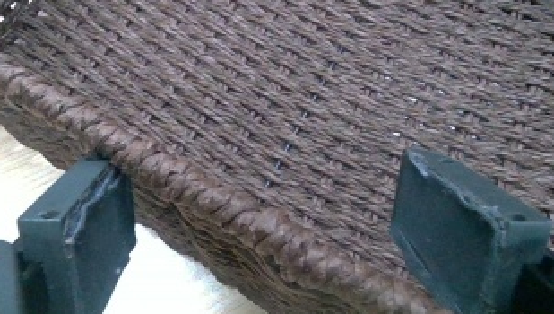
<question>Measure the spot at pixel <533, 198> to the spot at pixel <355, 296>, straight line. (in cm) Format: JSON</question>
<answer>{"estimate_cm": 16.9}</answer>
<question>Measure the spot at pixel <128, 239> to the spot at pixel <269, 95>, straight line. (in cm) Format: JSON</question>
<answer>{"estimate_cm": 14.1}</answer>
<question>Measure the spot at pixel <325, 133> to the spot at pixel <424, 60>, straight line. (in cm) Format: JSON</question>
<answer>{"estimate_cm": 7.5}</answer>
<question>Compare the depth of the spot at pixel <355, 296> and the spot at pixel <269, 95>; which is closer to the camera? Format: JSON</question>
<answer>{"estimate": "spot at pixel <355, 296>"}</answer>
